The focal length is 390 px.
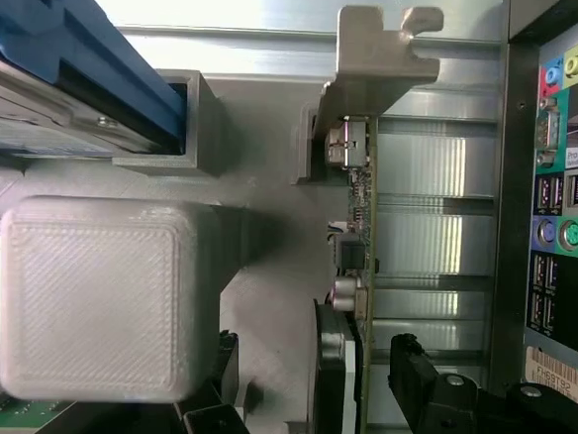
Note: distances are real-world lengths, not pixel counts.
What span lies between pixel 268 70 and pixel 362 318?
136 millimetres

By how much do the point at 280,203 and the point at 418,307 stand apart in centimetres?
8.9

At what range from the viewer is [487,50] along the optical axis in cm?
19.7

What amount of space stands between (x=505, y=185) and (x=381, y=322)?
9.0cm

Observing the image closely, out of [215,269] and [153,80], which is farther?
[153,80]

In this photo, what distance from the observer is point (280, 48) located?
0.646ft

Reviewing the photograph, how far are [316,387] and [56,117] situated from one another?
105 millimetres

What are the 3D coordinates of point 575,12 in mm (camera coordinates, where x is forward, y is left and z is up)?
(151, -113, 81)

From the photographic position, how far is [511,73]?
0.588 feet

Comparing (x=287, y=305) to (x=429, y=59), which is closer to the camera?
(x=429, y=59)

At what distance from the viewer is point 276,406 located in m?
0.19

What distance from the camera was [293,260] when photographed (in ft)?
0.63

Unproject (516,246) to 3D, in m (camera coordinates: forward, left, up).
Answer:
(0.181, -0.108, -0.014)

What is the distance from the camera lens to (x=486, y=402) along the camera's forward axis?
93mm

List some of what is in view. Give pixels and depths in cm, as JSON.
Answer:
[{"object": "silver end bracket", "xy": [373, 57], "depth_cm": 7.1}, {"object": "gpu", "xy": [361, 231], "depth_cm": 12.5}, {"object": "black cooler", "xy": [332, 369], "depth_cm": 11.7}]

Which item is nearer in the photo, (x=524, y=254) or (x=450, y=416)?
(x=450, y=416)

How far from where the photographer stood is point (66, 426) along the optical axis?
79mm

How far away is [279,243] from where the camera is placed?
19.2 centimetres
